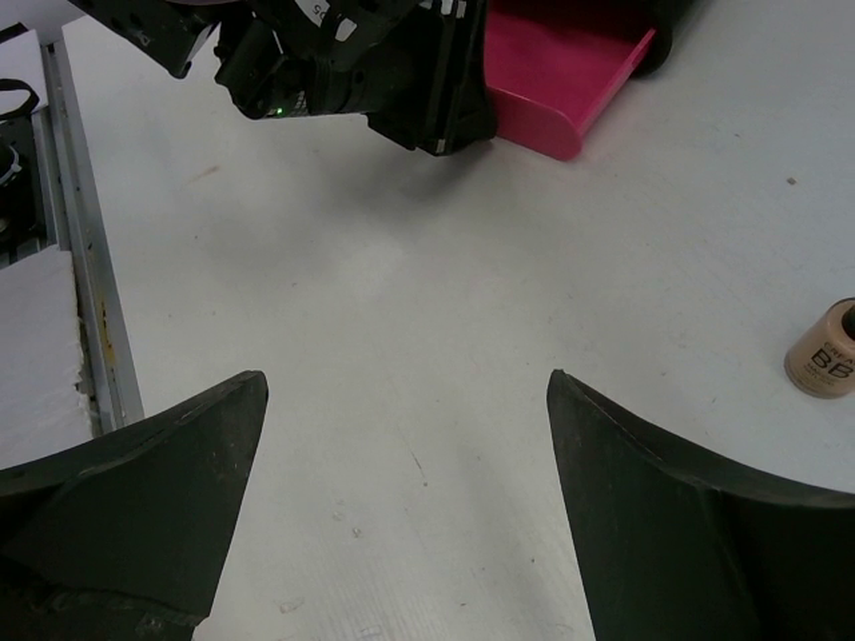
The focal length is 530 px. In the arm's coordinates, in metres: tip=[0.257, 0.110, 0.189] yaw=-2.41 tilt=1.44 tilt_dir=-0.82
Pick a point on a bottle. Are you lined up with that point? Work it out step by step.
Bottle: at (823, 355)
Spot straight below the gripper: (462, 515)
Offset right in the image ≈ 0.193 m
Offset up in the image ≈ 0.064 m
Image right, in the arm's axes = (cos(yaw), sin(yaw)) = (cos(-2.41), sin(-2.41)) = (-0.744, -0.668)
Image up, in the arm's axes = (-sin(yaw), cos(yaw)) = (0.668, -0.744)
Move = offset right × image right + offset up × image up = 0.193 × (-0.744, -0.668) + 0.064 × (0.668, -0.744) = (-0.101, -0.177) m
New position = tip + move = (0.257, 0.110) + (-0.101, -0.177) = (0.156, -0.067) m
Length of the move = √((-0.101)² + (-0.177)²) = 0.204 m
Lined up (within 0.02 m)? 0.204 ≥ 0.02, so no
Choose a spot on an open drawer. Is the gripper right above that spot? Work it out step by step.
Open drawer: at (556, 80)
Spot straight below the gripper: (462, 515)
Offset right in the image ≈ 0.094 m
Offset up in the image ≈ 0.348 m
Image right, in the arm's axes = (cos(yaw), sin(yaw)) = (cos(-2.41), sin(-2.41)) = (-0.744, -0.668)
Image up, in the arm's axes = (-sin(yaw), cos(yaw)) = (0.668, -0.744)
Move = offset right × image right + offset up × image up = 0.094 × (-0.744, -0.668) + 0.348 × (0.668, -0.744) = (0.163, -0.322) m
New position = tip + move = (0.257, 0.110) + (0.163, -0.322) = (0.420, -0.212) m
Length of the move = √(0.163² + (-0.322)²) = 0.361 m
Lined up (within 0.02 m)? 0.361 ≥ 0.02, so no
